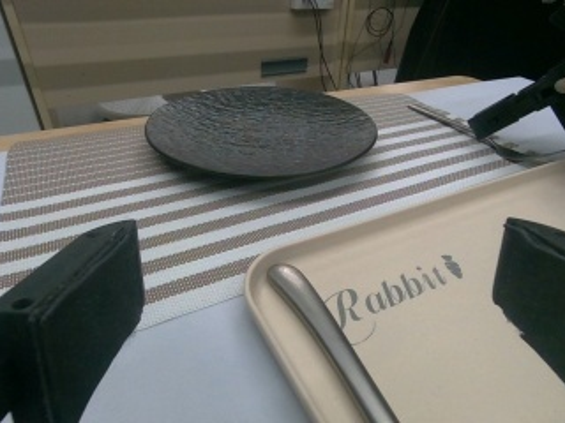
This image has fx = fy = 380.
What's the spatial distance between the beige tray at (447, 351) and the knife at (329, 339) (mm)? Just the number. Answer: 55
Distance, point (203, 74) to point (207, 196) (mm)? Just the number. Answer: 1233
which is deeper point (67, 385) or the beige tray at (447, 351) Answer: beige tray at (447, 351)
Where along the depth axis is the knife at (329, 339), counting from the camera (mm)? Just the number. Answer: 176
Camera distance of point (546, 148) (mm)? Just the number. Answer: 381
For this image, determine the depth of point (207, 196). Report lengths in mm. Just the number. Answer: 283
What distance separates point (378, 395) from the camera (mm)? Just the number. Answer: 155
